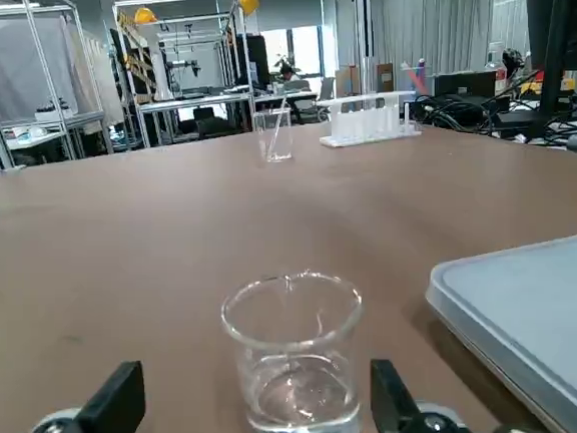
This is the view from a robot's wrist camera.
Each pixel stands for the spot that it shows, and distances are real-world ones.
Euclidean distance the point at [128, 209] to the point at [573, 350]	56.5 cm
farther from camera (the point at [128, 209] vs the point at [31, 352])	the point at [128, 209]
the point at [265, 321] distance to camera	19.8 cm
camera depth of the point at [518, 158]	61.4 cm
the point at [205, 382] range from camera	22.1 cm
measured distance the point at [205, 382] to the point at [31, 352]	14.0 cm
z offset the point at [23, 172] from the point at [573, 350]	90.3 cm
